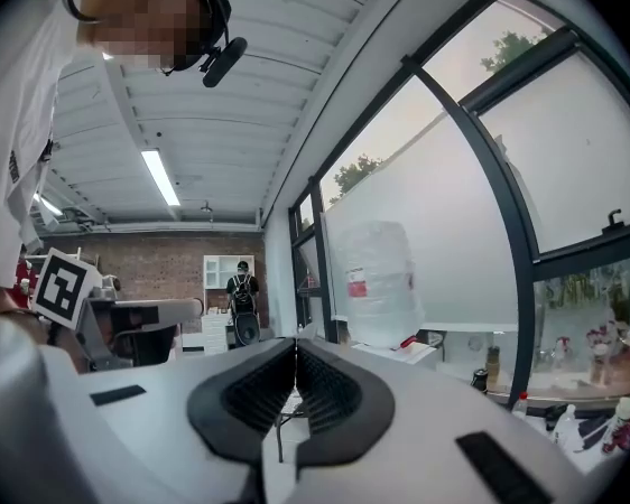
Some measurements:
### Say the depth of the spot at (200, 224).
9.3 feet

### Give an estimate of the distance between the spot at (436, 128) and the spot at (317, 225).
4.8 feet

### Say which is more distant from the camera: the spot at (149, 295) or the spot at (357, 220).
the spot at (149, 295)

### Need depth of the spot at (317, 225) from the camera.
6.6 feet

### How far does the spot at (436, 128) lie from the point of view of this shot?
2.5 feet

### Seen from the camera, which is farther off, the spot at (351, 109) or the spot at (224, 215)?
the spot at (224, 215)

### distance the spot at (224, 215) and the spot at (357, 220)
9.7 feet

